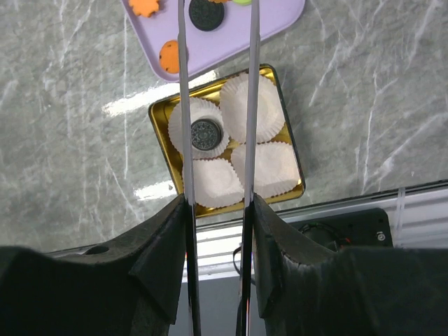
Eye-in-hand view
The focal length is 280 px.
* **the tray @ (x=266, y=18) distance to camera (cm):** 34.7
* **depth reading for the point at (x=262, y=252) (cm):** 9.0
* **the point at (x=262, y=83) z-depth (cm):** 35.7
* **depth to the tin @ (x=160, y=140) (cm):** 37.4
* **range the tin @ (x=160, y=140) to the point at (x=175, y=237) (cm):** 28.4
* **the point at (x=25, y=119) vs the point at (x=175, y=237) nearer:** point at (x=175, y=237)
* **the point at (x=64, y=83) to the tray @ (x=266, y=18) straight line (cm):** 32.8
